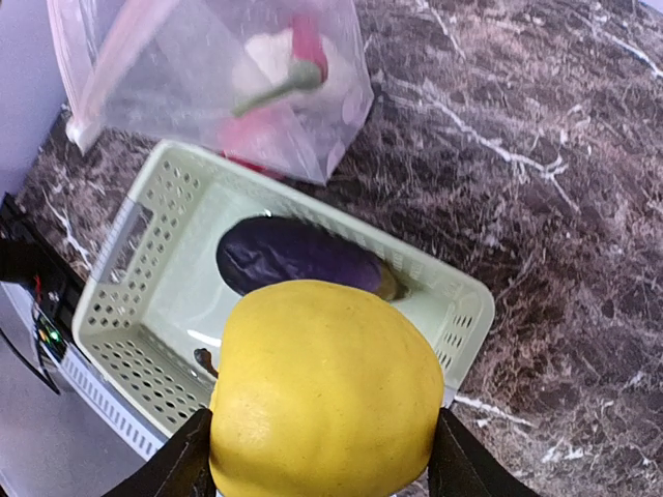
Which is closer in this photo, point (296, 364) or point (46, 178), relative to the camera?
point (296, 364)

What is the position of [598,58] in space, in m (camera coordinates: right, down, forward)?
(0.321, -0.221, 0.282)

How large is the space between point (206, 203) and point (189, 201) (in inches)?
0.78

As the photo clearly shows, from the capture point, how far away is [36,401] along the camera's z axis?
36.7 centimetres

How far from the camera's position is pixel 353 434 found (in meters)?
0.07

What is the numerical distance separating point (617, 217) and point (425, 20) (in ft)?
0.97

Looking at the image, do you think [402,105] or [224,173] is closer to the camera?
[224,173]

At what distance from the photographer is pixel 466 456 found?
0.218ft

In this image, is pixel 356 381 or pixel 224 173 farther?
pixel 224 173

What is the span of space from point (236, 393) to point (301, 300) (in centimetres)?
2.9

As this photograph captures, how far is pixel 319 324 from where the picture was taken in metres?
0.09

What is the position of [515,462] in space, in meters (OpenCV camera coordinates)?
(0.169, 0.186, 0.239)

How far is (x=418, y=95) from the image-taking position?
32.3 cm

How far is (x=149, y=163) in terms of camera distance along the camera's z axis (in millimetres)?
276

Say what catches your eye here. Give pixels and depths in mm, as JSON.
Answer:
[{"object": "yellow pepper", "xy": [323, 388], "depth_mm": 76}]

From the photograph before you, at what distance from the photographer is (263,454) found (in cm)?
7.1

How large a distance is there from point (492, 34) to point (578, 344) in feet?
1.09

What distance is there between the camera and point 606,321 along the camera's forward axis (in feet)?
0.80
